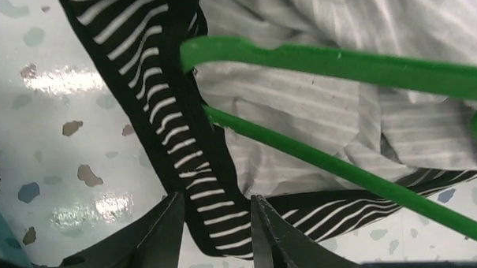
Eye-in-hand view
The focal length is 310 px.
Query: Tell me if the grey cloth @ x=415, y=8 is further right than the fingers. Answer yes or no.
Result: yes
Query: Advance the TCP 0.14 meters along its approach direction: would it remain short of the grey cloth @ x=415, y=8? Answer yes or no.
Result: no
